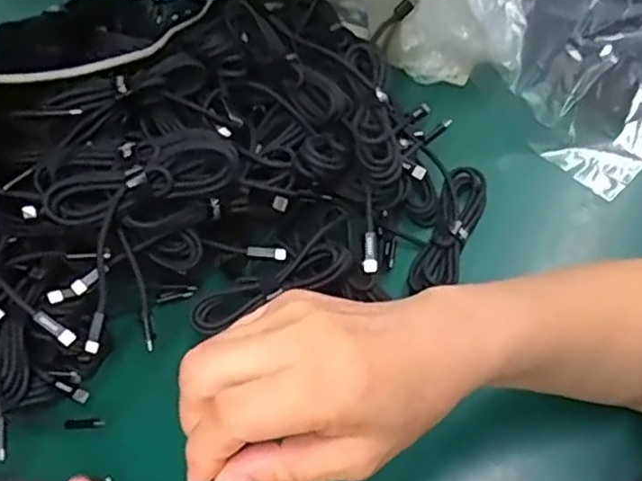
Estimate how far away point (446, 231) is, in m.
0.479
